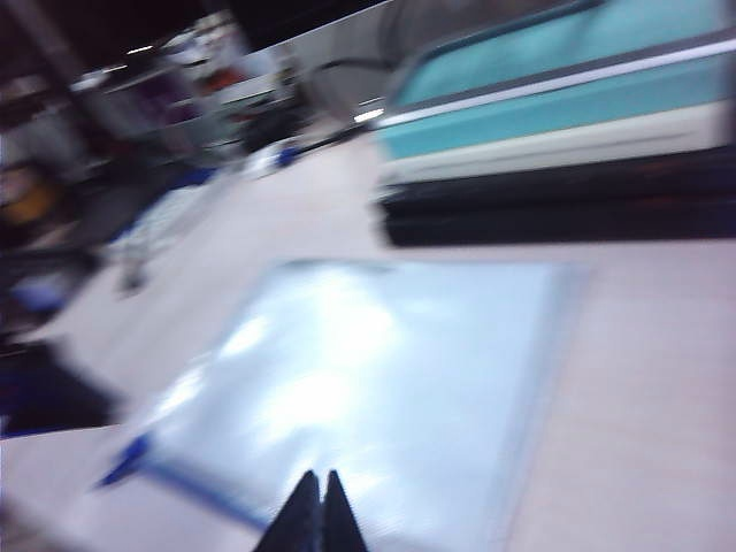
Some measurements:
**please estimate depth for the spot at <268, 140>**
0.811 m

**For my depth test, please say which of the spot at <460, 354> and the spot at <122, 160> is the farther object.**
the spot at <122, 160>

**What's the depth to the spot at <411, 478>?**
0.312 m

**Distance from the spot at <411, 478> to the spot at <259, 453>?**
0.127 m

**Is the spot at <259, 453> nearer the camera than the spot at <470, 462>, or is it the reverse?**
the spot at <470, 462>

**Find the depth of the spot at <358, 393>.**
0.379 m

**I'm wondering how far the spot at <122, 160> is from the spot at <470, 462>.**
0.957 m

